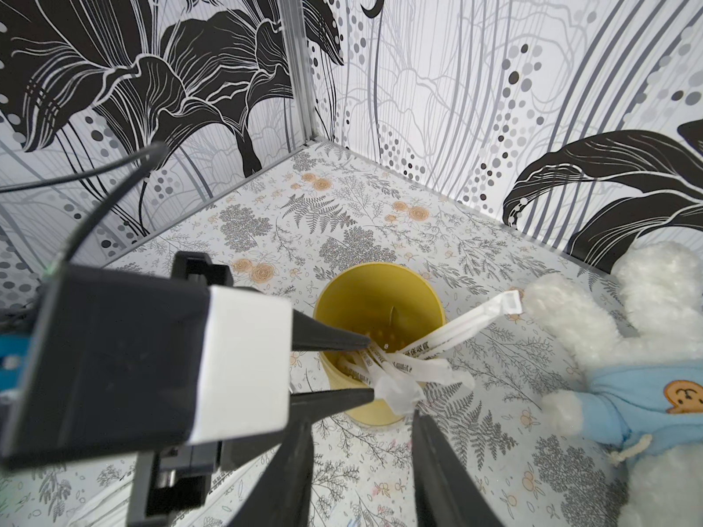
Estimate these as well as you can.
Do you know how far the fingertips are from the mustard-yellow cup near (375,292)? Report lengths in metres. Leave out the unit.
0.224
